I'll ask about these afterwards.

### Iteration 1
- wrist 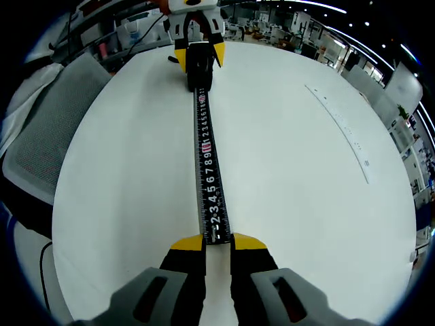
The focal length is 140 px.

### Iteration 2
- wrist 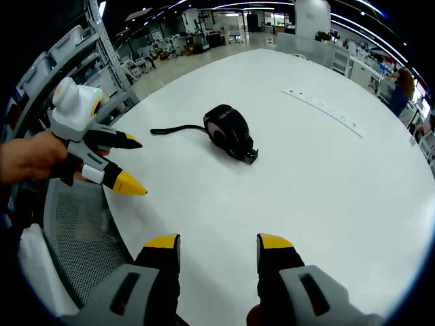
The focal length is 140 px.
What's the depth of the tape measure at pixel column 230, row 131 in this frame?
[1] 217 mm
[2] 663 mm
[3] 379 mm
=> 1
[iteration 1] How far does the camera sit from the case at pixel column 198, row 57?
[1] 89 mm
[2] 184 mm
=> 2
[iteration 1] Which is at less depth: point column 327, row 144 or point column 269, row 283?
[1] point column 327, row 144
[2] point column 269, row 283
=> 2
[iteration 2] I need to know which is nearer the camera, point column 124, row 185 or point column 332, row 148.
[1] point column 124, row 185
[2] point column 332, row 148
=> 1
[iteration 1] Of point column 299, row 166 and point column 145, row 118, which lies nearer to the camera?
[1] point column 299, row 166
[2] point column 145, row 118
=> 1
